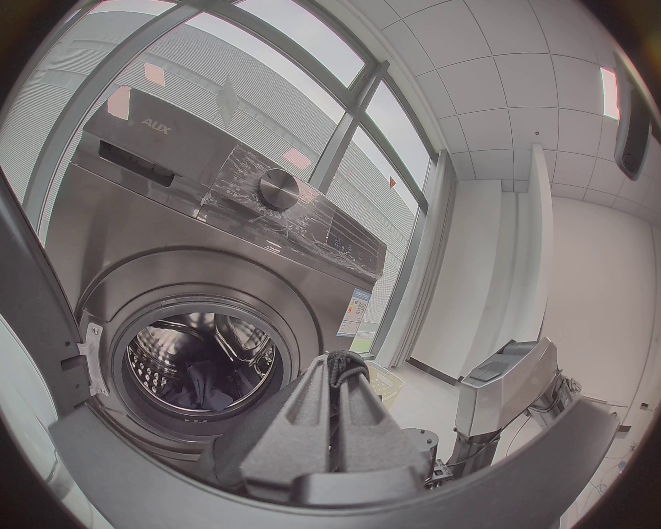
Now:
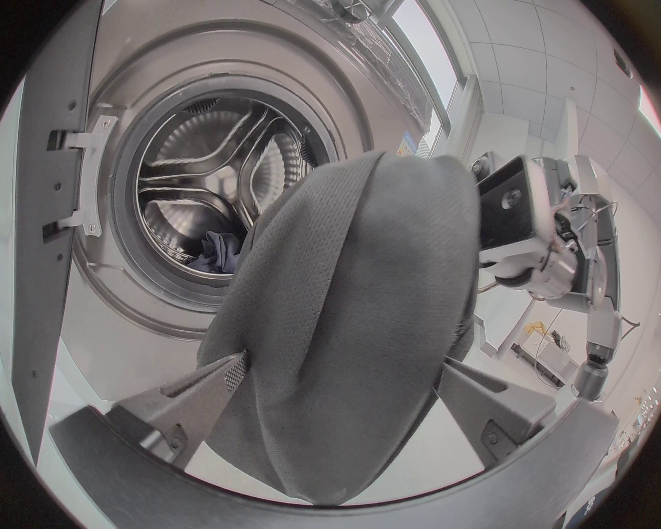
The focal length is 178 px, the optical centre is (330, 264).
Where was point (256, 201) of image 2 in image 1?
[232, 326]
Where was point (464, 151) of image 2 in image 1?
[442, 226]
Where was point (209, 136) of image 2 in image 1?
hidden
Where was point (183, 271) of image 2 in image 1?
[170, 410]
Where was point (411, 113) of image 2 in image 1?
[358, 272]
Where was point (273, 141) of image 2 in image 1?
hidden
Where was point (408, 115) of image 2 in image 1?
[355, 275]
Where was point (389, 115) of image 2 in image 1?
[333, 286]
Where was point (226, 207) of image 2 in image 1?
[205, 337]
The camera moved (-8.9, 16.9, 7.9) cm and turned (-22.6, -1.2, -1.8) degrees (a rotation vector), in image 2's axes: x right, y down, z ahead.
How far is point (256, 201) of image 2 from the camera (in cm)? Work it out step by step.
Same point in image 1: (232, 326)
Lens distortion: too large to triangulate
Estimated depth ~ 47.4 cm
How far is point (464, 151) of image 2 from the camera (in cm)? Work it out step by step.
Same point in image 1: (442, 226)
Lens distortion: too large to triangulate
Estimated depth ~ 160.5 cm
